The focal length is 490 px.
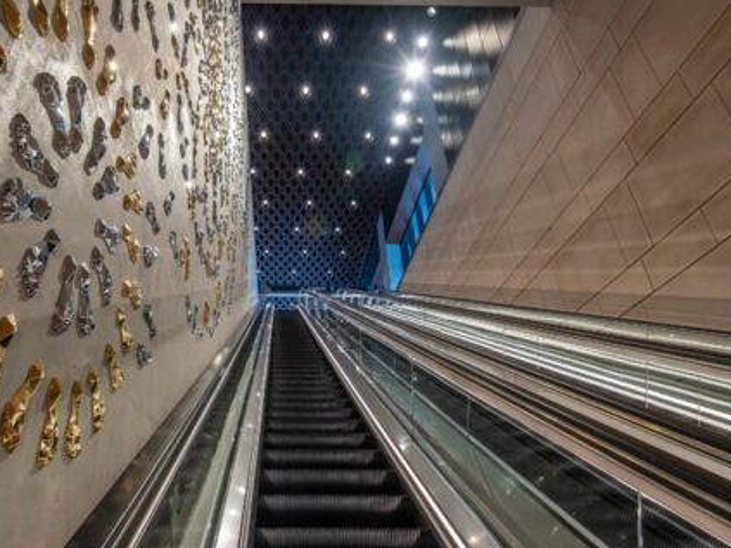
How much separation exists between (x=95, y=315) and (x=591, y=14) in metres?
5.90

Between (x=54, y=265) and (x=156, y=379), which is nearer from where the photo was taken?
(x=54, y=265)

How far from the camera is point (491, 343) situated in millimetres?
4135

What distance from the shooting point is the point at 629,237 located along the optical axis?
4.97 meters

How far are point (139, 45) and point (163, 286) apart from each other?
3.91 feet

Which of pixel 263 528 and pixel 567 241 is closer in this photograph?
pixel 263 528

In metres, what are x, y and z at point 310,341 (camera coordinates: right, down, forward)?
(-0.98, 1.16, 8.39)

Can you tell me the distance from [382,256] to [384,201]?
205cm

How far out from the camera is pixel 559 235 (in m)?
6.24

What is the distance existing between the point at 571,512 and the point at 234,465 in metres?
1.52

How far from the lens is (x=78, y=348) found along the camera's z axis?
1.47 metres

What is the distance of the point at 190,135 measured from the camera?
131 inches

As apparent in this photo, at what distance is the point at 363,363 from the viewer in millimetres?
4756

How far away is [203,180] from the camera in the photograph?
3.83m

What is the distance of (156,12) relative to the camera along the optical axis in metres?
2.46

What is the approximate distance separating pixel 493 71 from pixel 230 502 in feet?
25.4

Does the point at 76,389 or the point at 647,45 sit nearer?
the point at 76,389

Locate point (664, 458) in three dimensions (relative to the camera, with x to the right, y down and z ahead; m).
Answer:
(0.85, 0.54, 1.56)

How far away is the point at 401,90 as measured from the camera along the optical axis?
13.5m

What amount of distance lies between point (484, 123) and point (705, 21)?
451cm

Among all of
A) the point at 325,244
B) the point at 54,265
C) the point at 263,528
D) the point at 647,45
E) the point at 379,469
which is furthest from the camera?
the point at 325,244

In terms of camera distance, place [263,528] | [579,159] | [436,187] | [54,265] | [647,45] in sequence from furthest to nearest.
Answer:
[436,187] > [579,159] > [647,45] > [263,528] > [54,265]

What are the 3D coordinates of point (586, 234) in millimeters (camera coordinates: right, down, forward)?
(2315, -422, 5656)
